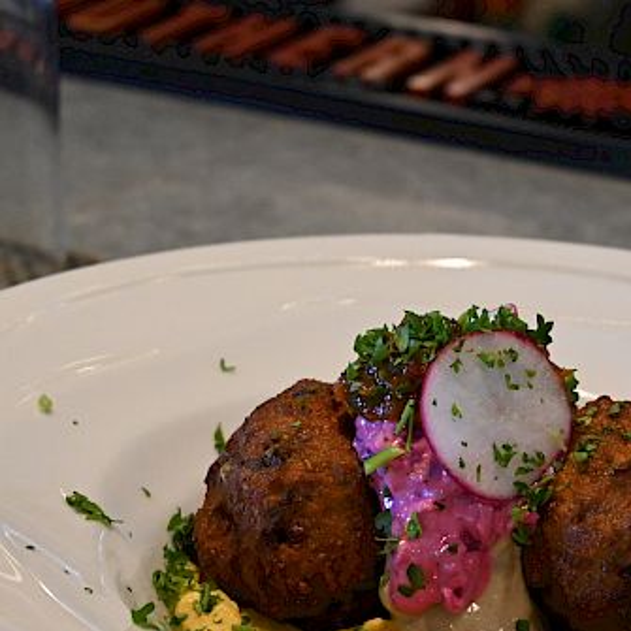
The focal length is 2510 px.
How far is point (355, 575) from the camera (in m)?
0.554
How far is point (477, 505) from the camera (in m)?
0.548
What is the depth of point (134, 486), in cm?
59.3
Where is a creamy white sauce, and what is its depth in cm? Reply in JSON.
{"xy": [475, 620], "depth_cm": 55.0}
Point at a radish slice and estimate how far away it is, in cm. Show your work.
Position in the image: (494, 411)
Endpoints: (479, 334), (511, 496)
Size in pixels = sqrt((511 - 479)^2 + (496 - 334)^2) = 165 px
Actual size: about 3.6 cm
Distance from the camera = focal length * actual size / size in pixels = 2510 * 3.6 / 165 = 54.8 cm
